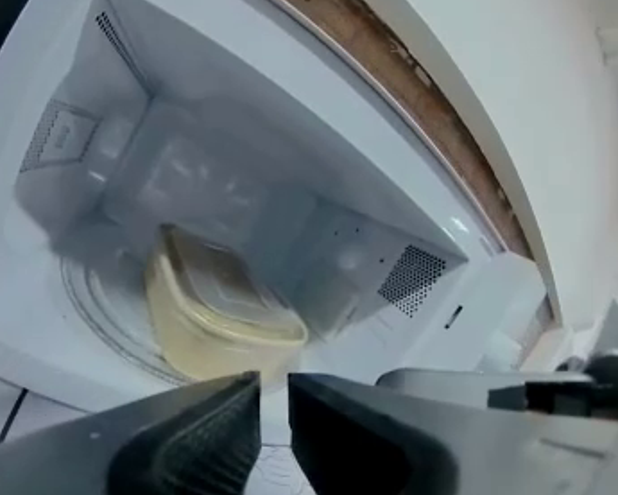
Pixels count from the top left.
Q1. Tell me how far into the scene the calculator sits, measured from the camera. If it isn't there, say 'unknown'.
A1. unknown

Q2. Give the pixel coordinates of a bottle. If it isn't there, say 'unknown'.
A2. unknown

Q3. Give a pixel on a yellowish food container, and its distance along the optical axis in mm. If it isn't there, say 'unknown'.
A3. (217, 311), 163 mm

